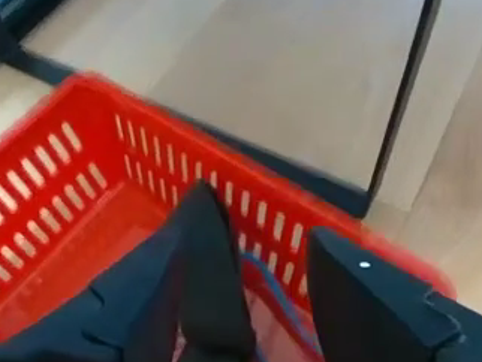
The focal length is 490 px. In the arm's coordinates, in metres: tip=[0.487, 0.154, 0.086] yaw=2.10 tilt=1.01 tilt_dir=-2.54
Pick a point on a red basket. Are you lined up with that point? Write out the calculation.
Red basket: at (75, 187)
Spot straight below the gripper: (249, 335)
Gap right in the image ≈ -0.070 m
Gap up in the image ≈ 0.068 m
Image right, in the arm's axes = (cos(yaw), sin(yaw)) = (cos(2.10), sin(2.10)) = (-0.505, 0.863)
Image up, in the arm's axes = (-sin(yaw), cos(yaw)) = (-0.863, -0.505)
Move = gap right · image right + gap up · image up = -0.070 · (-0.505, 0.863) + 0.068 · (-0.863, -0.505) = (-0.023, -0.095) m
Goal = tip + move = (0.487, 0.154) + (-0.023, -0.095) = (0.464, 0.059) m
Distance to move = √((-0.023)² + (-0.095)²) = 0.098 m
Lined up (within 0.02 m)? 0.098 ≥ 0.02, so no
